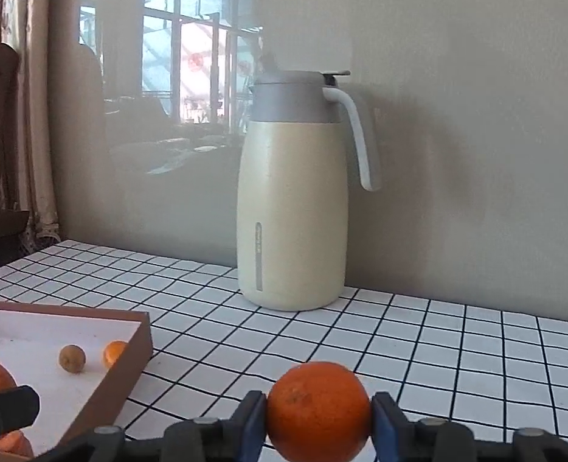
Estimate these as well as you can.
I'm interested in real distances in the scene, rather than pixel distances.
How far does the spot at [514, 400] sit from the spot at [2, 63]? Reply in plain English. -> Just about 97 cm.
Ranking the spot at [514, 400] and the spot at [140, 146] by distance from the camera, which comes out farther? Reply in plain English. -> the spot at [140, 146]
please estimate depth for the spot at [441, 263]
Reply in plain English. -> 57 cm.
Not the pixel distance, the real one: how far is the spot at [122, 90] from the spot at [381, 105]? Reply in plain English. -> roughly 44 cm
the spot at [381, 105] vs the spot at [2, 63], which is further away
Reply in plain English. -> I'd go with the spot at [2, 63].
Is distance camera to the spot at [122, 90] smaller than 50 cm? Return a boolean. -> false
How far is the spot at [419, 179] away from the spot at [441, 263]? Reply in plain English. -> Close to 11 cm.
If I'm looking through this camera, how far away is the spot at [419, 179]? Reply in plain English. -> Roughly 56 cm from the viewpoint.
